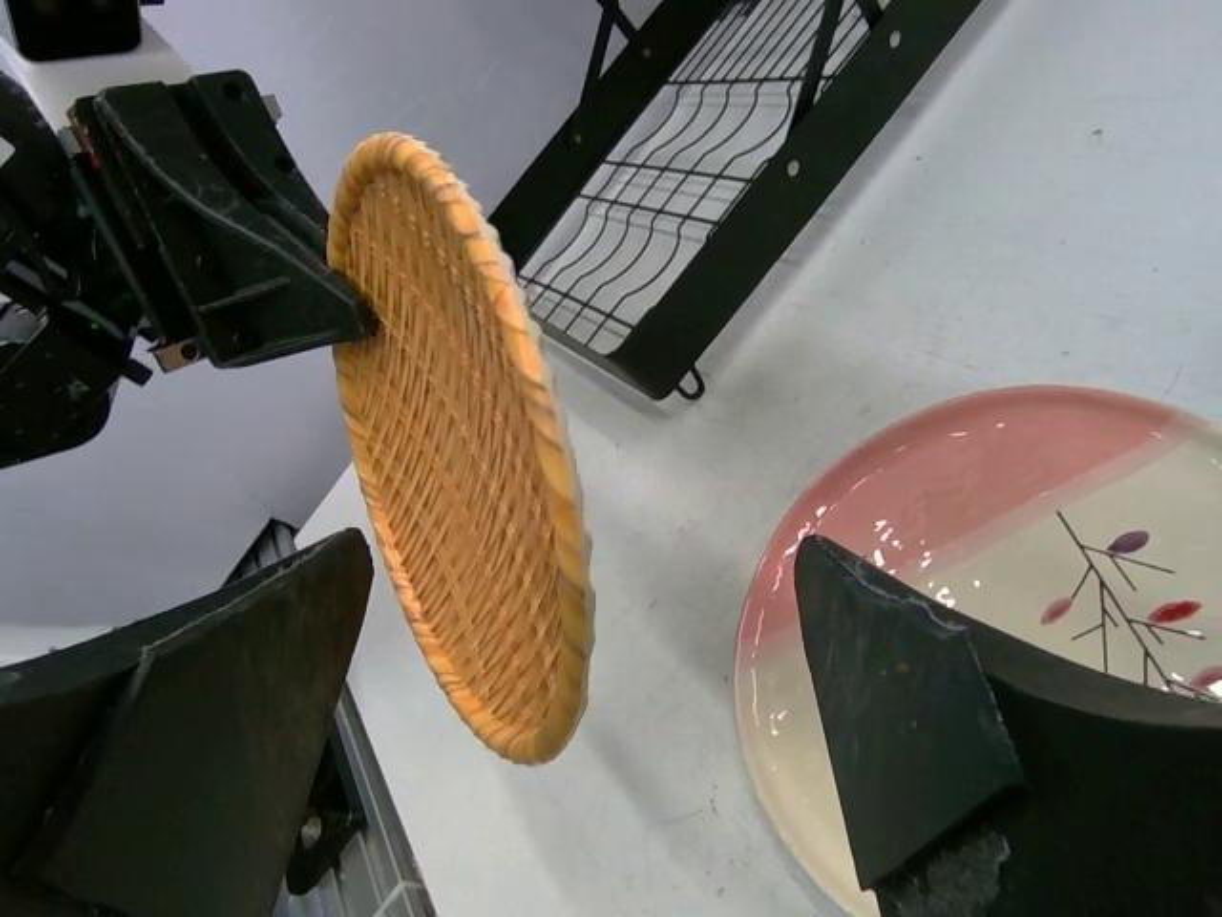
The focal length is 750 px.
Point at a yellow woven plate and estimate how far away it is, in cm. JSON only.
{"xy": [455, 425], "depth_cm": 22.5}
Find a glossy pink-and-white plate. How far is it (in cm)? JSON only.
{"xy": [1051, 511], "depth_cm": 27.7}
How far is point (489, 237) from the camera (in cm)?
15.5
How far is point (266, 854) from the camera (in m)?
0.107
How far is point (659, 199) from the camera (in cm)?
59.5
